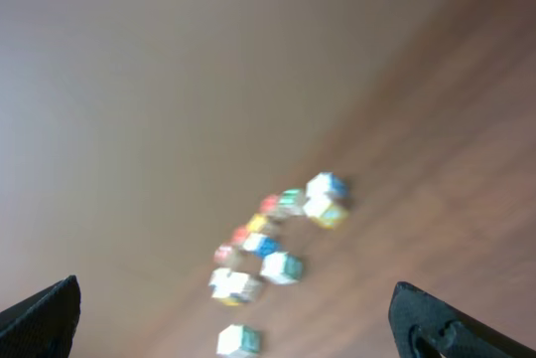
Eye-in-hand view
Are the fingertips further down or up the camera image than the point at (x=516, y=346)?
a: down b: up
b
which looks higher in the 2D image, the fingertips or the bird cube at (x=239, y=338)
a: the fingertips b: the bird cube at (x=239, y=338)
a
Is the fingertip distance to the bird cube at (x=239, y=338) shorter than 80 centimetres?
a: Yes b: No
a
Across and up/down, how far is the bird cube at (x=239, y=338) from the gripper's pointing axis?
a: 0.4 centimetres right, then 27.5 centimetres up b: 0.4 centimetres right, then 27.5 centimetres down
b
